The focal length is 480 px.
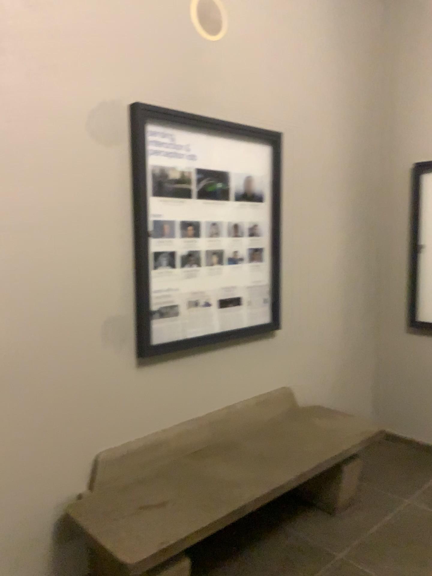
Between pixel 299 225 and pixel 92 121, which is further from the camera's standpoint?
pixel 299 225

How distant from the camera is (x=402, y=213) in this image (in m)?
3.38

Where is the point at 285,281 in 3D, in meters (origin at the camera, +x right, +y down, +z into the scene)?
(0.43, 0.00, 2.93)

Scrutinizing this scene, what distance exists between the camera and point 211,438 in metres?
2.50

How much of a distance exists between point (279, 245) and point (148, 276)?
3.10ft

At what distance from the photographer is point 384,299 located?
11.6 ft

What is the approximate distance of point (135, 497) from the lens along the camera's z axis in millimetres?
1979

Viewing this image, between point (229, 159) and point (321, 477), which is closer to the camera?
point (229, 159)

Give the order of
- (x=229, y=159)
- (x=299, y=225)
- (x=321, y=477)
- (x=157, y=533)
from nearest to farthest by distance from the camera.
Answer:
1. (x=157, y=533)
2. (x=229, y=159)
3. (x=321, y=477)
4. (x=299, y=225)

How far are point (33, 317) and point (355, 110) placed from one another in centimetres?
258

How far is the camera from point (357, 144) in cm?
339

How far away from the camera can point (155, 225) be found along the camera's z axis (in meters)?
2.26

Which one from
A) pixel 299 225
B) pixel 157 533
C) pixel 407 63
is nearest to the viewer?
pixel 157 533

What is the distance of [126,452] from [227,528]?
2.50ft

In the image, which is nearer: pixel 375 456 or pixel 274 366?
pixel 274 366

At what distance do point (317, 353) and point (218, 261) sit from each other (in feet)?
3.63

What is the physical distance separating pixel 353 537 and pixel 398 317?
1.58 metres

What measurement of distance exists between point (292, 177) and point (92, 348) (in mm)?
1590

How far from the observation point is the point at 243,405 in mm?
2699

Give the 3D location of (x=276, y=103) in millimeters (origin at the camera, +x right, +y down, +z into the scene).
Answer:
(354, -1024, 2781)

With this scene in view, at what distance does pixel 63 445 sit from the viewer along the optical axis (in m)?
2.00

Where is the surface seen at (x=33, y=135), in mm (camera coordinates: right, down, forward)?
(-690, -558, 1842)

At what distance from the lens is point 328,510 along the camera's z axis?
2.64 metres
